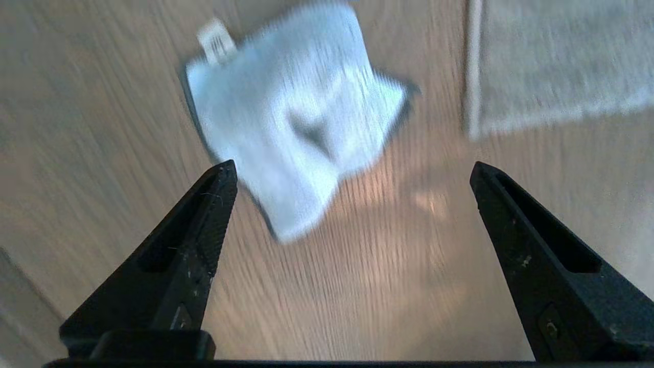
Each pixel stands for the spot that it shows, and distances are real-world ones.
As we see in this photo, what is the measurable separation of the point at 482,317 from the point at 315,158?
332 millimetres

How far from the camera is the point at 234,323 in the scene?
35.5 centimetres

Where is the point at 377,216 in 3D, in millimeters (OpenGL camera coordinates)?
(47, -25, -308)

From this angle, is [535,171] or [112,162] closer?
[112,162]

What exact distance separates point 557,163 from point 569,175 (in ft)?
0.07

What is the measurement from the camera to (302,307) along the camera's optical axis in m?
0.36

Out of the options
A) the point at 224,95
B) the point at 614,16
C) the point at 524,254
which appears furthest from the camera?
the point at 614,16

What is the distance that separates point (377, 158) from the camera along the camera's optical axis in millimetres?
276

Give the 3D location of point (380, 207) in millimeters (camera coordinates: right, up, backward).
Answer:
(49, -15, -303)

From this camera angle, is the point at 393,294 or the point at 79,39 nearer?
the point at 79,39

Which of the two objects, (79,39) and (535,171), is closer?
(79,39)

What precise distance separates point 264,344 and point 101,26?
0.34 m

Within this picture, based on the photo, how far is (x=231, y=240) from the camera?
0.989 feet

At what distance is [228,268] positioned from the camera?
1.040ft

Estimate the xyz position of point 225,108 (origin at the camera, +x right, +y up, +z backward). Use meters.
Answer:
(-0.061, 0.050, -0.203)

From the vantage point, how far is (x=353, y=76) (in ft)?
0.65

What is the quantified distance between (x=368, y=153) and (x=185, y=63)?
0.458 feet

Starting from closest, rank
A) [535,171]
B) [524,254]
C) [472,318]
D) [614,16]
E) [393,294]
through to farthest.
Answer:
[524,254]
[614,16]
[535,171]
[393,294]
[472,318]

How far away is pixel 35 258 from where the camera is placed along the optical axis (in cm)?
27.9

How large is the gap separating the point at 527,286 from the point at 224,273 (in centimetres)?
28.2

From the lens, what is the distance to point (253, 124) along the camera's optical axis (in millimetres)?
192

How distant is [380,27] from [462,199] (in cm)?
17.1

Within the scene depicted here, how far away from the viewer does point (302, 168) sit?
0.676ft
